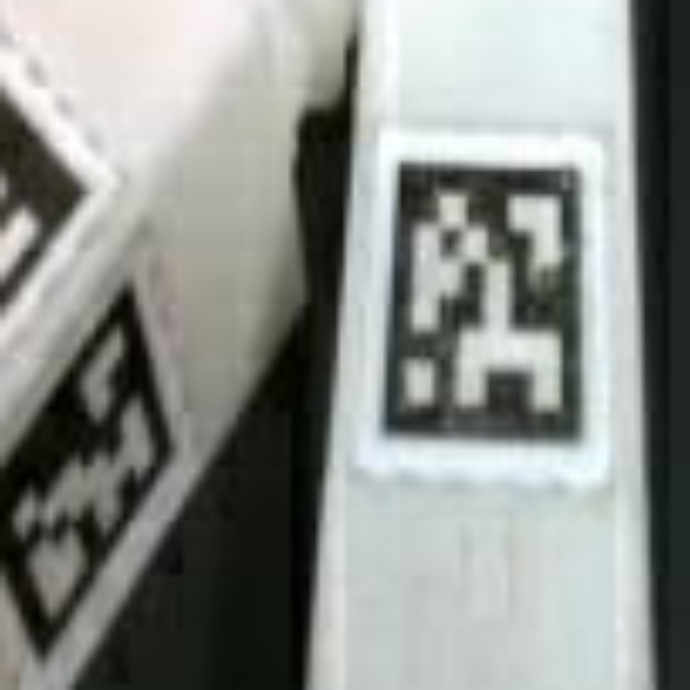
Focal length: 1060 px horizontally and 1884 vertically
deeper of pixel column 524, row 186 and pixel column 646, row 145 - Pixel column 646, row 145
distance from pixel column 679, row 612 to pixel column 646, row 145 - 43 mm
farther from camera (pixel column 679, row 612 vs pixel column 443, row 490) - Pixel column 679, row 612
